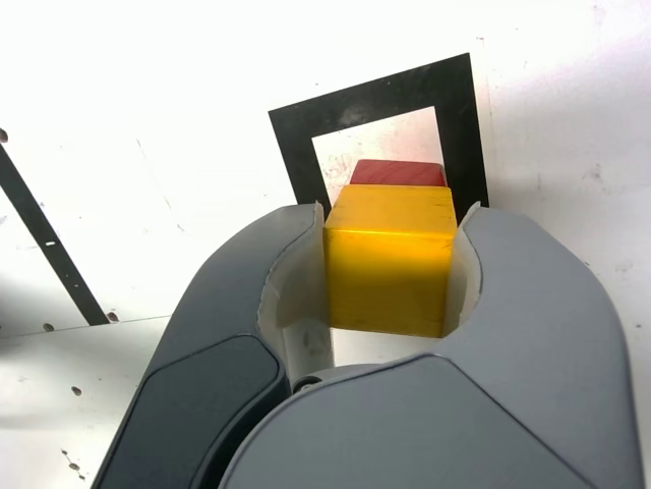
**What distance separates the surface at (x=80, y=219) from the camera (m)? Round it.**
0.25 m, roughly.

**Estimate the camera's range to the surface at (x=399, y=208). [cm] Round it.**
I'd say 13 cm.

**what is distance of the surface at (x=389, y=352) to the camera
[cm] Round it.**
Estimated at 25 cm.

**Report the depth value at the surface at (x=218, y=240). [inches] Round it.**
Estimated at 10 in.

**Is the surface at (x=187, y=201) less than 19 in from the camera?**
Yes.

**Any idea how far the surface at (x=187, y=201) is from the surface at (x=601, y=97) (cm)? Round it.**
I'd say 21 cm.

